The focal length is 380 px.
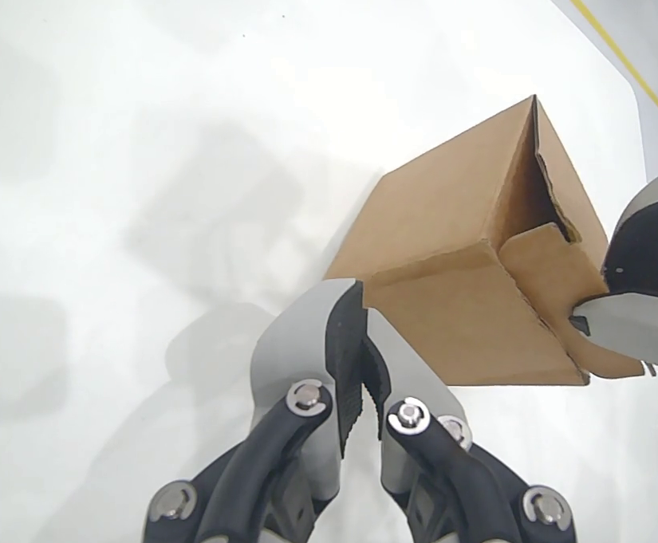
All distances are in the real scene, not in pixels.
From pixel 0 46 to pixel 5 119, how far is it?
0.023 m

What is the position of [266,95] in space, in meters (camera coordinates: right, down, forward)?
(-0.026, -0.075, 0.174)

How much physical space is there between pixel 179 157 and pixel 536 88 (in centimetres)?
31.1

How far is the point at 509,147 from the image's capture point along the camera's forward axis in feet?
0.427

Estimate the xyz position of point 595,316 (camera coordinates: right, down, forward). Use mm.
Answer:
(79, 13, 105)

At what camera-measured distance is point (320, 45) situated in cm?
19.6

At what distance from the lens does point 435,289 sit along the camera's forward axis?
0.426 feet

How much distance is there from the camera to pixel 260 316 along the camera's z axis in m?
0.156

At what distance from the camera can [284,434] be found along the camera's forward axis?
0.249 ft

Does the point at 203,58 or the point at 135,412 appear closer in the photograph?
the point at 135,412

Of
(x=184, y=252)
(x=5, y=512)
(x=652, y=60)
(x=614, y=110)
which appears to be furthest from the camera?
(x=652, y=60)

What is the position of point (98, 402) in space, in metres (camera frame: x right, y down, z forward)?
(-0.073, 0.041, 0.120)

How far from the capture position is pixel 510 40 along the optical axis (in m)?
0.307

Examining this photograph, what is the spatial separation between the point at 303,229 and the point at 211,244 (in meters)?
0.042

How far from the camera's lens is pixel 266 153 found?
0.556 ft

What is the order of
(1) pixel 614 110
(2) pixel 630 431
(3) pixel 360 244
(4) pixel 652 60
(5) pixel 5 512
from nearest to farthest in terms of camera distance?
(5) pixel 5 512
(3) pixel 360 244
(2) pixel 630 431
(1) pixel 614 110
(4) pixel 652 60

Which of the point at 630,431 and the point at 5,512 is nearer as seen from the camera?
the point at 5,512

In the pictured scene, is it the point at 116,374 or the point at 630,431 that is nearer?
the point at 116,374

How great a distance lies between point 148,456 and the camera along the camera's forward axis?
0.408ft

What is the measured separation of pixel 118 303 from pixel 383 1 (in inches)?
8.47

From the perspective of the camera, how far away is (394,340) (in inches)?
4.31

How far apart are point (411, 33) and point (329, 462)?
0.245 meters

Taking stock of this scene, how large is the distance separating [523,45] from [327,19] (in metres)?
0.210
